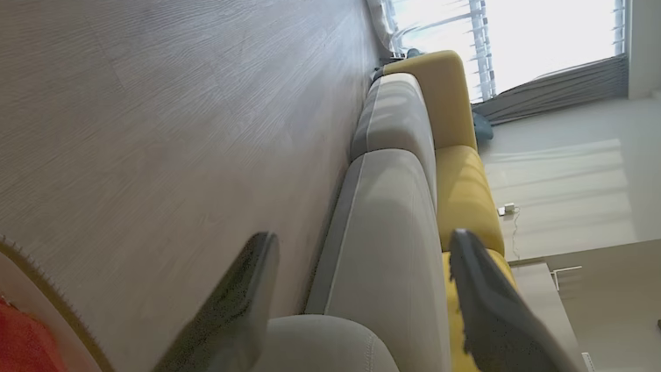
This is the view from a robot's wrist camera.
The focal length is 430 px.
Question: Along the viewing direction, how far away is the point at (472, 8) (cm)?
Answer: Depth: 372.1 centimeters.

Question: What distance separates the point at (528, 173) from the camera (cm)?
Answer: About 311.6 centimeters.

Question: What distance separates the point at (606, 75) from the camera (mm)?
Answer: It's roughly 3781 millimeters from the lens.

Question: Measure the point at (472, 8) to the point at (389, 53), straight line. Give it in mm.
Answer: Just about 853 millimeters.

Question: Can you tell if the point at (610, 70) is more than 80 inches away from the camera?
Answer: Yes.

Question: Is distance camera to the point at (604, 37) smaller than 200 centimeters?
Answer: No.

